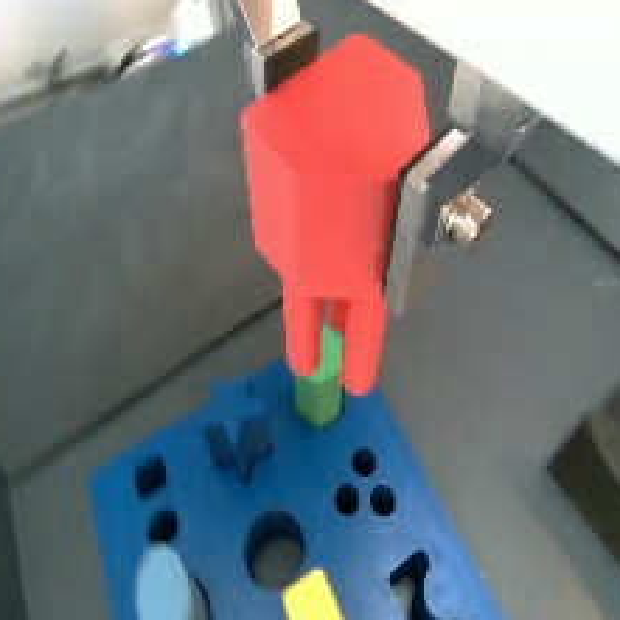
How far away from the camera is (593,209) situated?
51.6cm

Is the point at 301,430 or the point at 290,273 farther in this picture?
the point at 301,430

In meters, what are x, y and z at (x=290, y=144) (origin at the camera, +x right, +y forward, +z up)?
(-0.006, 0.131, 0.037)

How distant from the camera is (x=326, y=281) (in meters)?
0.152

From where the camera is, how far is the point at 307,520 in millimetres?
319

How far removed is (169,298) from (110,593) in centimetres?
20.0

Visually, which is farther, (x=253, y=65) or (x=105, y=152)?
(x=105, y=152)

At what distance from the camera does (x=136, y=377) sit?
420 mm

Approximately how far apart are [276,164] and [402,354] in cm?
33.7

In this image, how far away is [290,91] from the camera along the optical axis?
0.469 feet

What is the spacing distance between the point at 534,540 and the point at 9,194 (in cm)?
48.6

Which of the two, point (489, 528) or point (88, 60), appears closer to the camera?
point (489, 528)

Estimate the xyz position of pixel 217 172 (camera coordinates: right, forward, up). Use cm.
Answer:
(-9.1, 43.4, 10.2)

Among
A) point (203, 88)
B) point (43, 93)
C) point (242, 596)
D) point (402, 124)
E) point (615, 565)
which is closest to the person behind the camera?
point (402, 124)

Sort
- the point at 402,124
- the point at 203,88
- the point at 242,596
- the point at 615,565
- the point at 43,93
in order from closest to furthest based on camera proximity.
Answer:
the point at 402,124, the point at 242,596, the point at 615,565, the point at 203,88, the point at 43,93

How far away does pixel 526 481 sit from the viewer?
38.0cm

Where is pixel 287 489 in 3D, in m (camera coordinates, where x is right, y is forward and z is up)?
(-0.017, 0.330, -0.101)

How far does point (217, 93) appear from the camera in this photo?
42.7 centimetres

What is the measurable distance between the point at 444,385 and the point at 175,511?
10.18 inches

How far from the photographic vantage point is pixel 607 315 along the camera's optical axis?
0.462 metres

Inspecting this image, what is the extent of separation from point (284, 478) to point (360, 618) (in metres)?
0.090

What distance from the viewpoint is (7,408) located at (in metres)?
0.379

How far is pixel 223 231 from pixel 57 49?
534 mm
